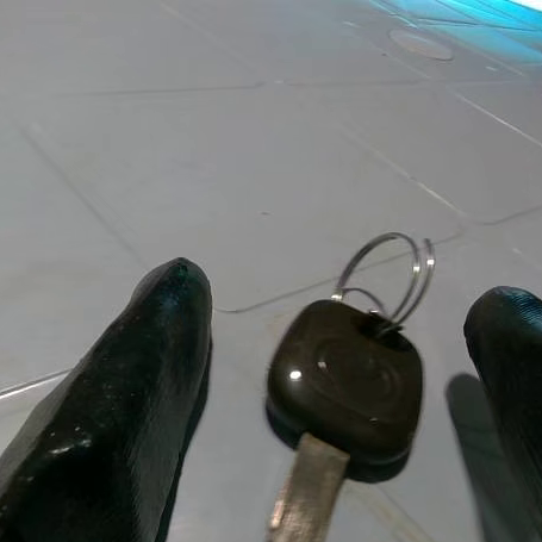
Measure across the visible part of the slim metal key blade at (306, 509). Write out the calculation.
Physical span ≈ 1.1 cm
Endpoints: (277, 500), (331, 517)
Apparent span = √((331 - 277)² + (517 - 500)²) = 57 px
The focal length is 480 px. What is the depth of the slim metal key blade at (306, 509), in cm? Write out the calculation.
Distance from the camera = focal length × physical span / apparent span = 480 × 1.1 / 57 = 9.3 cm
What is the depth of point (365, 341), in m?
0.115
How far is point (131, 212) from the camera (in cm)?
15.4
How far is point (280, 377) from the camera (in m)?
0.104
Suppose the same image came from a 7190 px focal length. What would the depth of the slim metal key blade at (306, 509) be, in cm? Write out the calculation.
Distance from the camera = focal length × physical span / apparent span = 7190 × 1.1 / 57 = 138.8 cm
